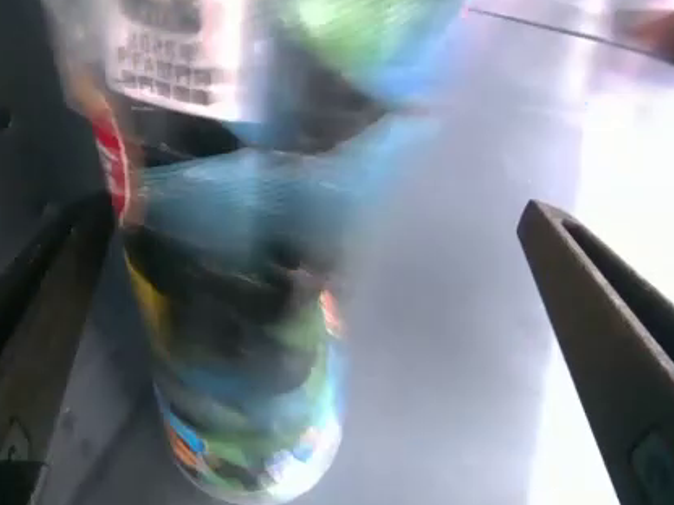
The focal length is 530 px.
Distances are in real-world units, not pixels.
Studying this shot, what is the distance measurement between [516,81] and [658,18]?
17.9cm

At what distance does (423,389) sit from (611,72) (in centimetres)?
33.6

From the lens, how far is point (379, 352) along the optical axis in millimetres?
237

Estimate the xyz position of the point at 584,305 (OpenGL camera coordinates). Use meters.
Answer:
(0.047, -0.010, -0.107)

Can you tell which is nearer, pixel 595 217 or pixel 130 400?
pixel 130 400

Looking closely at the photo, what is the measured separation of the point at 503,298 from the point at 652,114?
0.23m

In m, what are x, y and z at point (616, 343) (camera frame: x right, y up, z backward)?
(0.048, -0.016, -0.097)

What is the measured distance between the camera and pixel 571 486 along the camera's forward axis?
214 millimetres

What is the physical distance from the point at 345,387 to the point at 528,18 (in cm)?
38.3

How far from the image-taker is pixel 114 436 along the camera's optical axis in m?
0.19

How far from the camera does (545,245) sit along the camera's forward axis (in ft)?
0.40

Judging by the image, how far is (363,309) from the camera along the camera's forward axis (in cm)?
25.0

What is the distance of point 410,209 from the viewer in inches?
11.78

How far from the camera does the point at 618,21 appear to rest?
0.48m

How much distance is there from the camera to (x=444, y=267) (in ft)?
0.91

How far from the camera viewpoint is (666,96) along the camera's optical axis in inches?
16.65

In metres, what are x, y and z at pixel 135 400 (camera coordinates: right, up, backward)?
(-0.080, -0.059, -0.202)

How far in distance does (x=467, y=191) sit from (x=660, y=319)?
0.744 ft

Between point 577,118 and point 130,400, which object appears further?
point 577,118

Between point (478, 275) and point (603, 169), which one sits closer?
point (478, 275)

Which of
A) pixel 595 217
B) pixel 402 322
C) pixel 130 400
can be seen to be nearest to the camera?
pixel 130 400

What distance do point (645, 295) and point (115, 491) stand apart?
0.583 feet

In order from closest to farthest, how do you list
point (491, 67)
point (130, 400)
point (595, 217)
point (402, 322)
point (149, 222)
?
point (149, 222) → point (130, 400) → point (402, 322) → point (595, 217) → point (491, 67)
